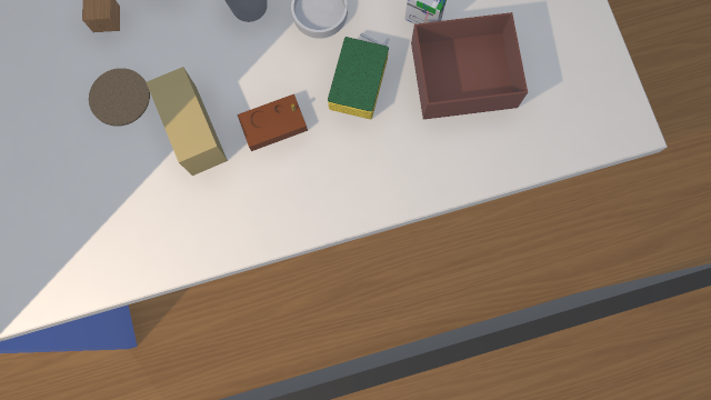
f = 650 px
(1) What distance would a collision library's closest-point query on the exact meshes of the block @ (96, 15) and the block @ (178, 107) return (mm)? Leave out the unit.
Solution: 130
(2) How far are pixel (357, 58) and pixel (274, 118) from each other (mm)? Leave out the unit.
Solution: 143
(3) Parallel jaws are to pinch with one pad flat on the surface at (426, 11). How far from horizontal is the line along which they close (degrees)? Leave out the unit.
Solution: 1
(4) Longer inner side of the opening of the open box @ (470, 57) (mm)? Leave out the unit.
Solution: 133
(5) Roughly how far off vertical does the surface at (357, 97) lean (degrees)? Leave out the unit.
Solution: 90
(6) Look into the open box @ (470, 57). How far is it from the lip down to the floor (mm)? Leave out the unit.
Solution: 57
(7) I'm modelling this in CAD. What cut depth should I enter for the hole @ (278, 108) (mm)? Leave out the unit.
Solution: 6
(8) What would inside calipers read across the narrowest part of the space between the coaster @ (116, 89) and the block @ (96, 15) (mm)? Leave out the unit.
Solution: 61
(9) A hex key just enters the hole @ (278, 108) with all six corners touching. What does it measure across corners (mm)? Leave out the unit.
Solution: 12
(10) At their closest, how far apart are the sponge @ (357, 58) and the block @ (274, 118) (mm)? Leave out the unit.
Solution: 40
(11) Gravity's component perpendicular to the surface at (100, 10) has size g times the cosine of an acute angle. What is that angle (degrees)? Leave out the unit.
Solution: 0
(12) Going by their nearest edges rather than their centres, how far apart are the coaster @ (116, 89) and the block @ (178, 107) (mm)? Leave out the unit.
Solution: 18
